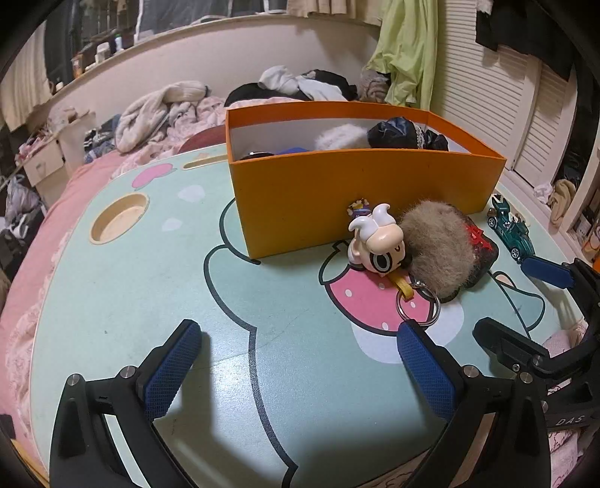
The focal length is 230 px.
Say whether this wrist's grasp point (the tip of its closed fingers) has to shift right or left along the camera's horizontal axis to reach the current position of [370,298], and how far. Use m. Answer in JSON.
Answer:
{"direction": "right", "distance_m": 0.042}

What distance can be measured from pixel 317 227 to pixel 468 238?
0.314ft

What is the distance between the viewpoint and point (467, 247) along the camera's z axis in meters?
0.108

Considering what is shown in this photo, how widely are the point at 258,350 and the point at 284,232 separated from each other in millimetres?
69

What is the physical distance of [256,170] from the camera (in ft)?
0.336

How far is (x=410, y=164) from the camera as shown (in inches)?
4.74

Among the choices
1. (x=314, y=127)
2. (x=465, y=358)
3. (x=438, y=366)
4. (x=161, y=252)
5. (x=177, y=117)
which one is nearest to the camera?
(x=438, y=366)

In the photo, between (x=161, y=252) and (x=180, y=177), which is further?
(x=180, y=177)

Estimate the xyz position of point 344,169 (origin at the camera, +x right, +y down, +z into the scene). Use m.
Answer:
(0.023, -0.044, 0.112)

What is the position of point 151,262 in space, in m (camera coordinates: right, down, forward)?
(-0.111, 0.006, 0.148)

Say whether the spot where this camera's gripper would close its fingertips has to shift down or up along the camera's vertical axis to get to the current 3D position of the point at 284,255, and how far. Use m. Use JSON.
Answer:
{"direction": "up", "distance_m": 0.034}

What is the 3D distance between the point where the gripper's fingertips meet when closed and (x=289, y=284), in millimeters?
19

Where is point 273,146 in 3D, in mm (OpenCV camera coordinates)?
(-25, -104, 205)

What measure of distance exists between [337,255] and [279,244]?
0.039m

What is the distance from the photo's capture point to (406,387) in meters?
0.093

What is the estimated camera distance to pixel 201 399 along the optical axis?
89 mm

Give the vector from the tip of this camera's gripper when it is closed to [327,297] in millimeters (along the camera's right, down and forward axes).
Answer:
(16, -10, 0)

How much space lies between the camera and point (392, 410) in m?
0.086

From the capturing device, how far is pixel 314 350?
0.110 metres

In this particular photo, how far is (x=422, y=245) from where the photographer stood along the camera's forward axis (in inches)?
4.54

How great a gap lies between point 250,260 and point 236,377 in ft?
0.247

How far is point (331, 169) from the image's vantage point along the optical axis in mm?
111

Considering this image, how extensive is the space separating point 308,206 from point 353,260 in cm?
4.2

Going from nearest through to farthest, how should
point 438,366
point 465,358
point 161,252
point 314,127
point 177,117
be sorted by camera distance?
1. point 438,366
2. point 465,358
3. point 161,252
4. point 314,127
5. point 177,117

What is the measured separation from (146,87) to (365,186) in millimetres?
1451

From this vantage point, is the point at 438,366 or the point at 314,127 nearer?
the point at 438,366

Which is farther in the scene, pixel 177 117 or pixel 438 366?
pixel 177 117
